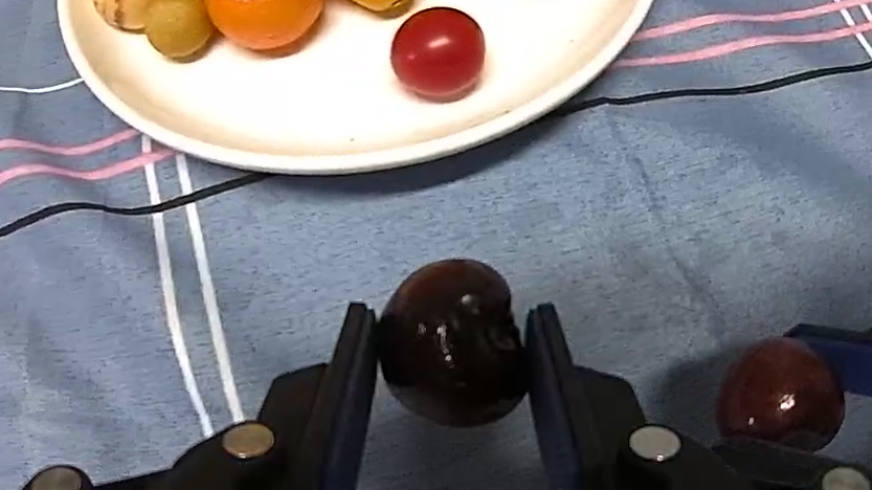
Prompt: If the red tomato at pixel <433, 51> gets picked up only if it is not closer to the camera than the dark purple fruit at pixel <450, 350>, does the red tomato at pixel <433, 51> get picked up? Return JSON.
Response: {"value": "yes"}

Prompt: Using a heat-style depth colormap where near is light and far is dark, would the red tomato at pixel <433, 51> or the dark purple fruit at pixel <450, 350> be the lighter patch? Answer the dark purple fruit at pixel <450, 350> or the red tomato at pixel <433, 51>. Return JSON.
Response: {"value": "the dark purple fruit"}

